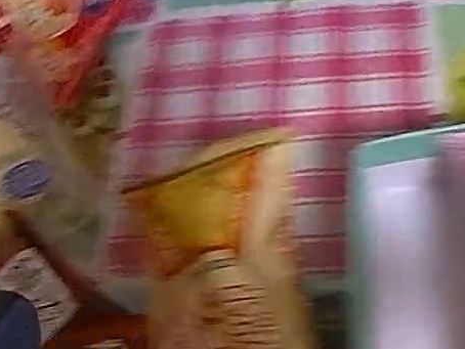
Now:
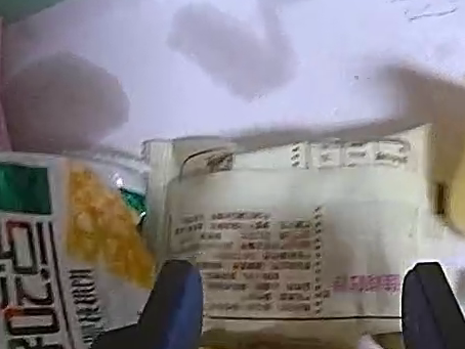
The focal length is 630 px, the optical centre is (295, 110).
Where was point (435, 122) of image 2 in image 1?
out of view
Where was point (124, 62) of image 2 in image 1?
out of view
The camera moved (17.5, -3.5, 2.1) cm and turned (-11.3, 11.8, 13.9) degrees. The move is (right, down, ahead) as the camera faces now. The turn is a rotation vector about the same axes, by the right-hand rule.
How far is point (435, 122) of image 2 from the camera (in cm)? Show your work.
Same point in image 1: out of view, so can't triangulate
Depth: about 18.1 cm
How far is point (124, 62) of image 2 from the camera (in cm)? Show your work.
Same point in image 1: out of view, so can't triangulate
Depth: about 19.8 cm
